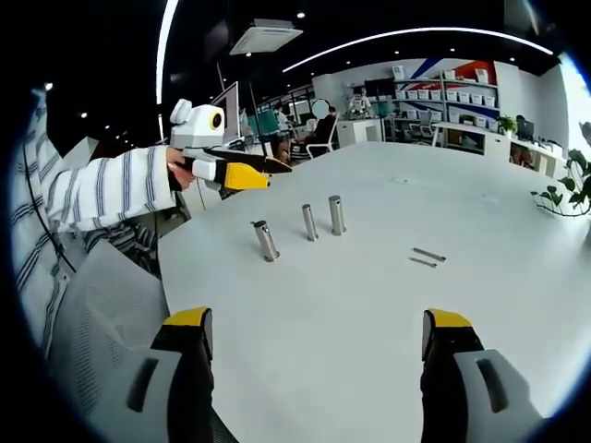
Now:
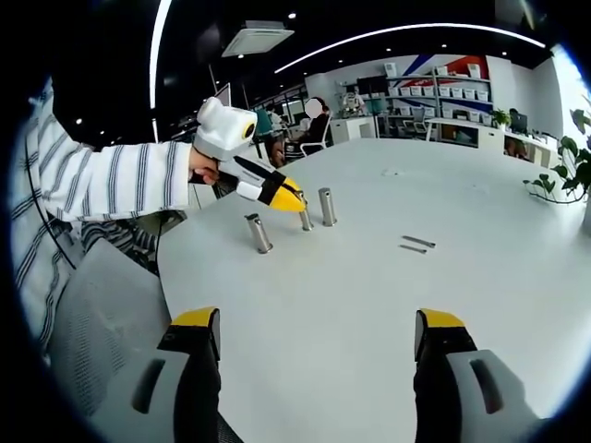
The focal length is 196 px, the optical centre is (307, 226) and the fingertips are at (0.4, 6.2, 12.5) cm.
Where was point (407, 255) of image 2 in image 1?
[417, 268]
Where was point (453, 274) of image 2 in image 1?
[462, 288]
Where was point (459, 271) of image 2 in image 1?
[467, 285]
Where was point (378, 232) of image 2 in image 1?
[387, 242]
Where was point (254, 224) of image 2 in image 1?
[261, 232]
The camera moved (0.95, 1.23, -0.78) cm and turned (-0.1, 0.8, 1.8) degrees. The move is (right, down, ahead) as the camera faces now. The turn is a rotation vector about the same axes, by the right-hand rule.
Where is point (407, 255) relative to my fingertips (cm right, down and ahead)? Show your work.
In image 1: (417, 268)
Lens distortion: too large to triangulate
Depth ≈ 23.9 cm
Right of the camera ≈ 13.5 cm
Down from the camera ≈ 3.9 cm
Offset = (right, down, depth) - fingertips = (13.5, 3.9, 23.9) - (0.4, 6.2, 12.5) = (13.1, -2.3, 11.4) cm
Is that point where the fingertips would close? no
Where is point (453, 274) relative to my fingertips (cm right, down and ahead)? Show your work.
In image 1: (462, 288)
Lens distortion: too large to triangulate
Depth ≈ 18.8 cm
Right of the camera ≈ 18.0 cm
Down from the camera ≈ 5.9 cm
Offset = (right, down, depth) - fingertips = (18.0, 5.9, 18.8) - (0.4, 6.2, 12.5) = (17.6, -0.3, 6.3) cm
Is that point where the fingertips would close? no
